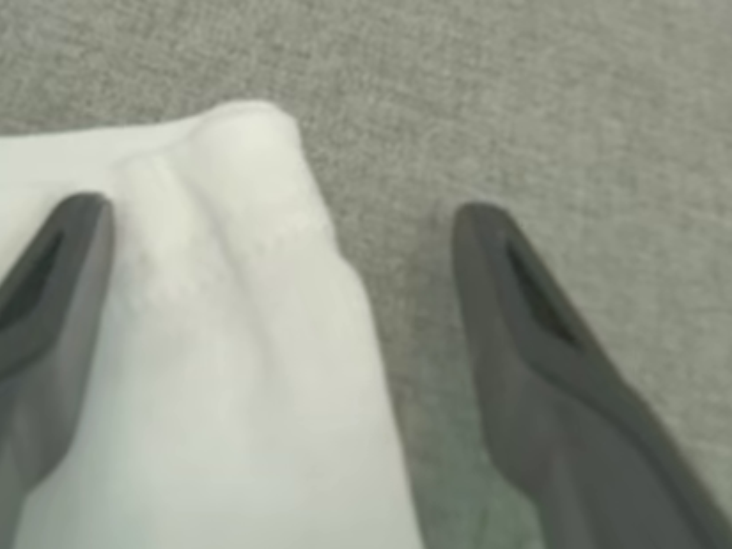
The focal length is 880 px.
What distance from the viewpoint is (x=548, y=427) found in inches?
3.18

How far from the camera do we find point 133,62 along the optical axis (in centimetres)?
12.0

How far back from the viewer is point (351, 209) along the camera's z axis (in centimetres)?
11.9

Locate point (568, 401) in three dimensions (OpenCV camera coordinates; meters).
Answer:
(0.018, 0.011, 0.080)

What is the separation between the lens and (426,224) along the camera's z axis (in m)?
0.124

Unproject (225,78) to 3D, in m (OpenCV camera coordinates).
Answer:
(-0.020, -0.029, 0.123)

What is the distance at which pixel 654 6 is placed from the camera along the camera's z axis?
0.158 meters

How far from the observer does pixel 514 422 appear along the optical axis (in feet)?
0.285

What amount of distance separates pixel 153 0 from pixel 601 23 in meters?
0.078

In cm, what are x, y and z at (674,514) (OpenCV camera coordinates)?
(2.4, 1.8, 7.2)

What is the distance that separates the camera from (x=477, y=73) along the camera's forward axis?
13.8 cm

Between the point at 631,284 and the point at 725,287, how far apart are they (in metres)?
0.017

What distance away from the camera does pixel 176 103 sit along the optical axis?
0.119 meters

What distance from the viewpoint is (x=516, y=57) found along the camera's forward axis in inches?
5.60
